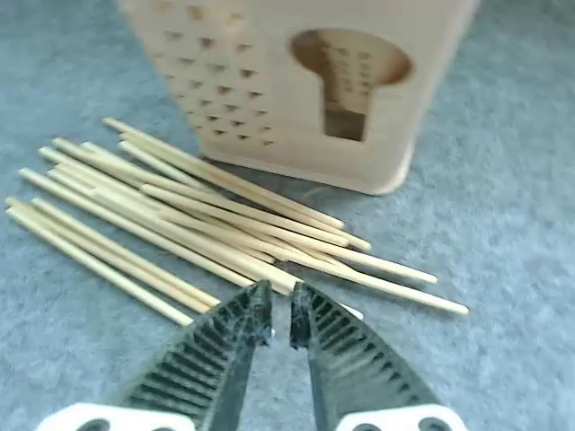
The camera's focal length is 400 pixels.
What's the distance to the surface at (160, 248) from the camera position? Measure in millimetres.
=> It's 262 millimetres away.
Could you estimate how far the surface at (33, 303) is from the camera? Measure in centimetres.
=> Close to 25.7 centimetres.
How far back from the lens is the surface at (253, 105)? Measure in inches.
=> 8.1 inches.
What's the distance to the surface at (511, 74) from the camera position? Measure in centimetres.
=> Estimated at 28.3 centimetres.
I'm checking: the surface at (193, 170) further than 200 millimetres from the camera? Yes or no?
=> Yes
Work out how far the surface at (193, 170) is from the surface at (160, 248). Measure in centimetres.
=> Approximately 5.7 centimetres.
